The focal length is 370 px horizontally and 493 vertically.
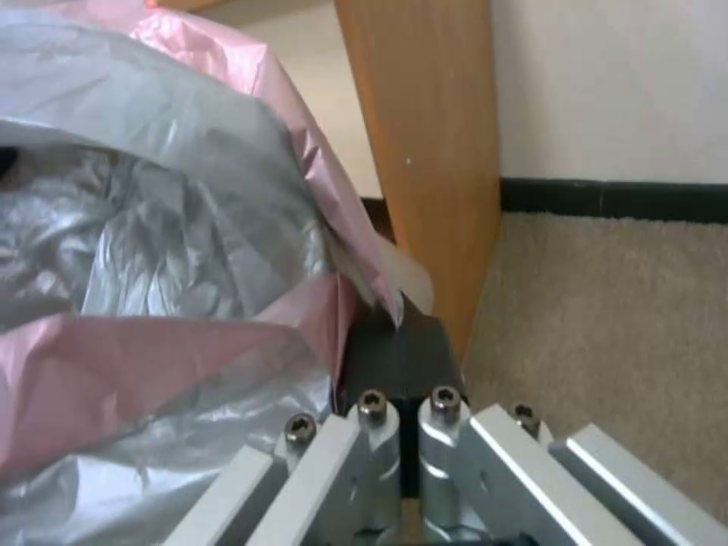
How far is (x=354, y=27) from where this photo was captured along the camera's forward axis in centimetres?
26.0

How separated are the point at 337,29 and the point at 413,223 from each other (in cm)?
16.1

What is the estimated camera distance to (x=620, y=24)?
46.7cm

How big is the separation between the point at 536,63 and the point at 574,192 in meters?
0.18

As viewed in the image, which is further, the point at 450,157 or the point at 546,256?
the point at 546,256

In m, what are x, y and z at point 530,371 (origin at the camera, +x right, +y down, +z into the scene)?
(0.238, 0.101, 0.524)

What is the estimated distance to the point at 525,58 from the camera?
0.54 meters

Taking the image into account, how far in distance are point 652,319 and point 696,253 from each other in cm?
11.4

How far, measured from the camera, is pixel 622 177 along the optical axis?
573mm

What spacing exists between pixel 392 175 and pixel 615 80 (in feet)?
1.29

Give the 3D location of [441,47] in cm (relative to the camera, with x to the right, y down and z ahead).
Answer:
(8.2, -18.1, 38.7)

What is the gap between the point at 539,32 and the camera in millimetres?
513

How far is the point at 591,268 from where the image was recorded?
0.58 metres

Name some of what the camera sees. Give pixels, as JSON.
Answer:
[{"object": "bag", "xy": [334, 227]}]

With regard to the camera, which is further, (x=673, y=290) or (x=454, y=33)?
(x=673, y=290)

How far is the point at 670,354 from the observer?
47.6cm

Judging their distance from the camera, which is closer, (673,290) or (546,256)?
(673,290)

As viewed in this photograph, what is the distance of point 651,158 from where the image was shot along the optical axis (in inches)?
21.27
